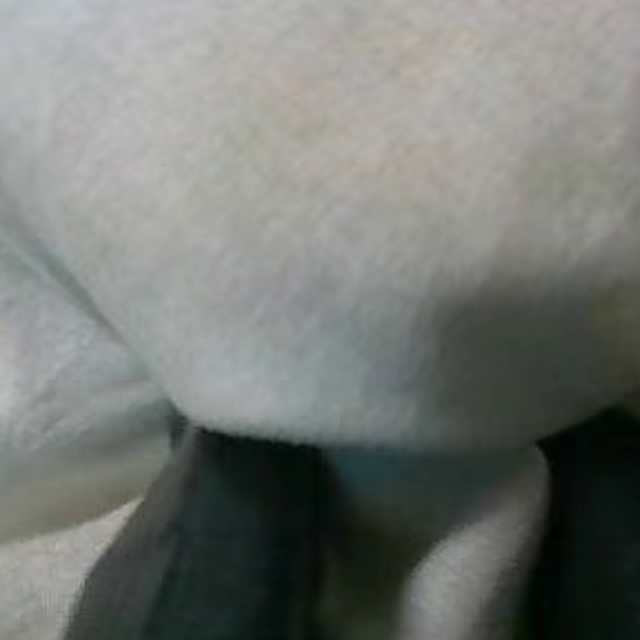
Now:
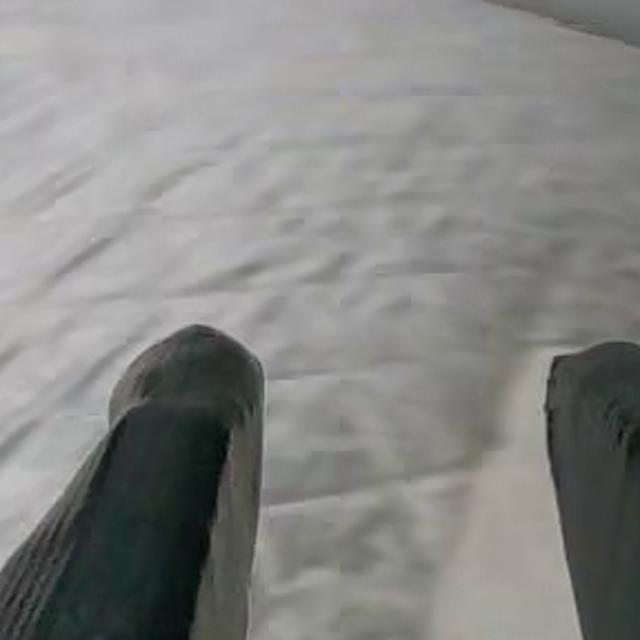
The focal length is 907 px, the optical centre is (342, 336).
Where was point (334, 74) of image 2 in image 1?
out of view
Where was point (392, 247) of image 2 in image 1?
out of view
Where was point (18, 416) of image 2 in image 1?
out of view
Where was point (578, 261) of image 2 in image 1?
out of view
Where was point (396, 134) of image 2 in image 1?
out of view
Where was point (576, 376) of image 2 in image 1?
on the gripper
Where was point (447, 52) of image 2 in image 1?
out of view
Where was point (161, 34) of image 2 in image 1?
out of view
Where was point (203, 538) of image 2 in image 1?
on the gripper
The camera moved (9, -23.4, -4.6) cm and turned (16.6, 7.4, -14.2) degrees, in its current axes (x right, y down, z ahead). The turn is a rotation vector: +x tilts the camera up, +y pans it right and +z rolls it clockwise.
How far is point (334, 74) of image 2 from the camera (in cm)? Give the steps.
Match in image 1: out of view, so can't triangulate
Depth ≈ 92.4 cm
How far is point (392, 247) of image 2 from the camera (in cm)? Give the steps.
Match in image 1: out of view, so can't triangulate
Depth ≈ 71.9 cm
